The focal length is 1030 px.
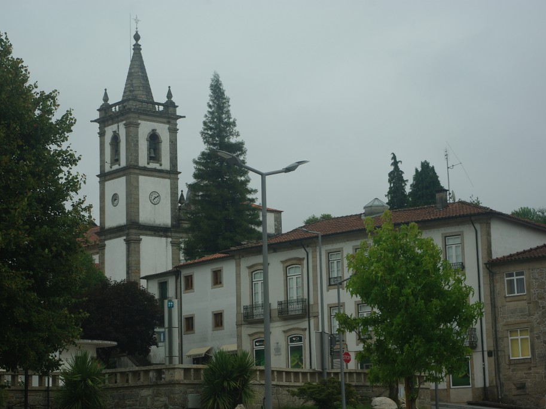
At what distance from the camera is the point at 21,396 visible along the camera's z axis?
3589 centimetres

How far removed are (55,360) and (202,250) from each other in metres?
48.4

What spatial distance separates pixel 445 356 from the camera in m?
37.3

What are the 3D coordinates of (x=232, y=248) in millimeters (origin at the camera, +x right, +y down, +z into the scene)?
(-2430, 2684, 62395)

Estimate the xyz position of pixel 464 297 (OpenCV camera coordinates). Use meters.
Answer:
(7.03, 3.41, 37.69)

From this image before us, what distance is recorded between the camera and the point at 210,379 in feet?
116

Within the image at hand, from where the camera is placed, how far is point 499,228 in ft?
176

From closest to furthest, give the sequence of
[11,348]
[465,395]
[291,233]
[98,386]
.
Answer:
1. [11,348]
2. [98,386]
3. [465,395]
4. [291,233]

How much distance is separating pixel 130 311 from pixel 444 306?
32.4m

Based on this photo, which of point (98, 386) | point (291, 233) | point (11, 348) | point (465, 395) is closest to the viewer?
point (11, 348)

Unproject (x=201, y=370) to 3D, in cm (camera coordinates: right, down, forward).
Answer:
(-254, 593, 3671)

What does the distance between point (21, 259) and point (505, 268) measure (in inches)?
1159

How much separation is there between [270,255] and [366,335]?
21.7 m

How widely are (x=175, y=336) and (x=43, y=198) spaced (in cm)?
1380

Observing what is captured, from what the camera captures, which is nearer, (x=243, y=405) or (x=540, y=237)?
(x=243, y=405)

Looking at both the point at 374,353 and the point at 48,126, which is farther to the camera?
the point at 374,353

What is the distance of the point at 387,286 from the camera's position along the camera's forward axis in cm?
3736

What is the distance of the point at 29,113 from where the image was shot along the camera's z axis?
3031 cm

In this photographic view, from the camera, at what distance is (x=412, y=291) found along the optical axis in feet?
123

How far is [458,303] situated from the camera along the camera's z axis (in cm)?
3744

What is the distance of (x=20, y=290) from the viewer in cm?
2769

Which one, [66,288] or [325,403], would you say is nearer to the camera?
[66,288]

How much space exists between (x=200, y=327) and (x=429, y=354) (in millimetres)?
29868
